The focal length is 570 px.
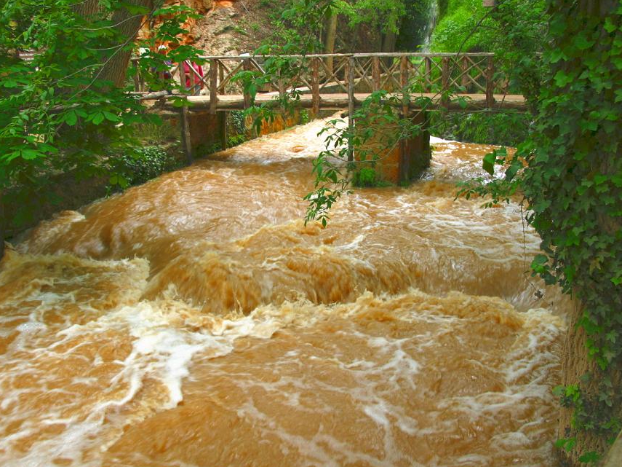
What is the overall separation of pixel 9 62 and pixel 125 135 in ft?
5.29

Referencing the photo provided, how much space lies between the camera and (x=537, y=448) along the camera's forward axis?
4100 mm

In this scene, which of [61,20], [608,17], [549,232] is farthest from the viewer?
[61,20]

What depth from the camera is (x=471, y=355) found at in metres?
5.36

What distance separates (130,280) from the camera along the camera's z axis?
7192 millimetres

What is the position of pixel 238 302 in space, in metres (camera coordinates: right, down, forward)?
(-0.82, 0.78, 6.40)

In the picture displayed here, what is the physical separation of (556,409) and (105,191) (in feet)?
26.3

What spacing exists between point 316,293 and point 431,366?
178cm

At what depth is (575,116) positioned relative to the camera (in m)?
2.86

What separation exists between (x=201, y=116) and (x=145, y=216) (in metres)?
4.00

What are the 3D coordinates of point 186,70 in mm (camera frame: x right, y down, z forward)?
(-3045, -3983, 13857)

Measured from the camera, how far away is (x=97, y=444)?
4.14 meters

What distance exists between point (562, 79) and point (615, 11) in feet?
1.16

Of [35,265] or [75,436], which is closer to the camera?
[75,436]

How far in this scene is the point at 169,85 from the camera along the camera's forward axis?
6651 millimetres

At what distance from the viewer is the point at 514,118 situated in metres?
3.73

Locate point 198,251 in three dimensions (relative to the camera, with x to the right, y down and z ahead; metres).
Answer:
(-1.46, 0.24, 7.39)

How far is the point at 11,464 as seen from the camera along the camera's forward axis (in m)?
3.94

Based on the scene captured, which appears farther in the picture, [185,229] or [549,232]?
[185,229]

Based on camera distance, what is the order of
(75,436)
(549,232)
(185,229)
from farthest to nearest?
(185,229)
(75,436)
(549,232)

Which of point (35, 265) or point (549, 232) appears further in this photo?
point (35, 265)

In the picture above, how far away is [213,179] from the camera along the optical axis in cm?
1047

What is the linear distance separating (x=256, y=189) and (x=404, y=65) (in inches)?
134
